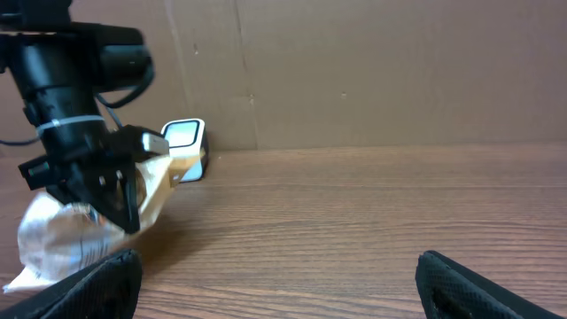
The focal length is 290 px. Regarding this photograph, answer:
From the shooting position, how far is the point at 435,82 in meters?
0.530

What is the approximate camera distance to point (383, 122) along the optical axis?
0.578 meters

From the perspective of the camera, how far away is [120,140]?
11.37 inches

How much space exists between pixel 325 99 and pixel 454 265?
20.56 inches

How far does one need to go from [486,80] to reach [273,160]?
42.0 cm

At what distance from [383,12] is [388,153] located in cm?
25.6

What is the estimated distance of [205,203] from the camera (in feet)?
1.550

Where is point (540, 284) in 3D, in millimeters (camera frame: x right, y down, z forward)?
(253, 123, 278)

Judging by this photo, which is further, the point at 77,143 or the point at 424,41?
the point at 424,41

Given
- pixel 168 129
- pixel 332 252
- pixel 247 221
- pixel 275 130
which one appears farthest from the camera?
pixel 275 130

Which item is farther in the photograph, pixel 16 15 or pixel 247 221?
pixel 247 221

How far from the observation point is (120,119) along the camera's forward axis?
0.682 metres

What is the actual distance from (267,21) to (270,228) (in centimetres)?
37.8

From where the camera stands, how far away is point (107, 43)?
0.939ft

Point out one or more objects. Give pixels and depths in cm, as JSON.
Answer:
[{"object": "packet", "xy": [53, 244], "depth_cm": 25.8}, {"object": "cardboard wall", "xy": [372, 72], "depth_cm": 54.0}, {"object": "scanner", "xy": [184, 145], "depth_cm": 53.9}]

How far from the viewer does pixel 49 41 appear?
0.261 meters

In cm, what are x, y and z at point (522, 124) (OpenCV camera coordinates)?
(45.3, -6.4, 53.4)

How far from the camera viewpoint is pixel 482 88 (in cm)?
52.0
